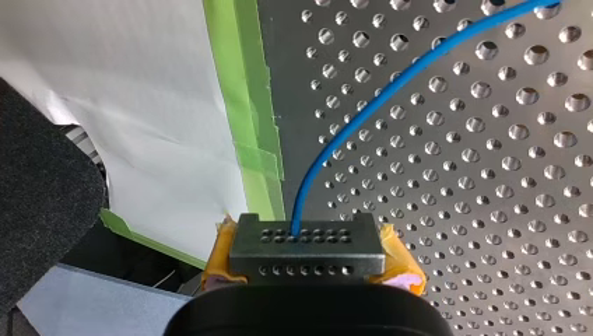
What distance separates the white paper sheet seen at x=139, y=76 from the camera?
I'd say 34.9 centimetres.
